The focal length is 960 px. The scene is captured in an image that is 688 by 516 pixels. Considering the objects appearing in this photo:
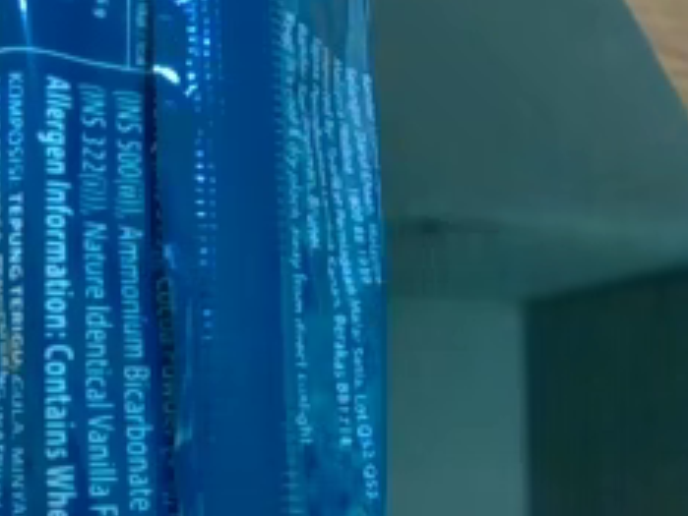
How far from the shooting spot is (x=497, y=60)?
23.8 cm

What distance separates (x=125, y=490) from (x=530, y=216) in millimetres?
154

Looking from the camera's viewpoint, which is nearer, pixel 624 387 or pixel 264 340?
pixel 264 340

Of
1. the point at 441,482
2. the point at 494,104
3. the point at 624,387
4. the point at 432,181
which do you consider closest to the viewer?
the point at 432,181

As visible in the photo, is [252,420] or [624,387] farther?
[624,387]

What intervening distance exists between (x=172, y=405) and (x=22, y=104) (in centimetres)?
2.8

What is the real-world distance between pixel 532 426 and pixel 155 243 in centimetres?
23.4

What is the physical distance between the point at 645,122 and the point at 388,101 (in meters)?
0.069

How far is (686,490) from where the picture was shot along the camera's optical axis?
23.8 cm

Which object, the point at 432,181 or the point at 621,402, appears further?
the point at 621,402

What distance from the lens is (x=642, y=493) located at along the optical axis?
9.86 inches

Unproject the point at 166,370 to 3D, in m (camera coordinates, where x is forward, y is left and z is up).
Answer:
(0.076, 0.014, -0.009)

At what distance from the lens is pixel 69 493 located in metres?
0.070

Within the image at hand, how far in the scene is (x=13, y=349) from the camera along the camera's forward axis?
7.3cm

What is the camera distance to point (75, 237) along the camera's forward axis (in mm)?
76

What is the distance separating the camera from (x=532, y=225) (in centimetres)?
21.5

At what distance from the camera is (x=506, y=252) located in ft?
0.773

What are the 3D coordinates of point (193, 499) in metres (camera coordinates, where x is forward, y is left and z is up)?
(0.073, 0.012, -0.019)

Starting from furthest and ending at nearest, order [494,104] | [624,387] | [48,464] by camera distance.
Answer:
[624,387] > [494,104] > [48,464]

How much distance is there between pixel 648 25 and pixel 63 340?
31.1 centimetres

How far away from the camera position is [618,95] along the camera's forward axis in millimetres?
249

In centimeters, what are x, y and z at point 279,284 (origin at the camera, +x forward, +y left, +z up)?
(8.3, 0.6, -0.2)
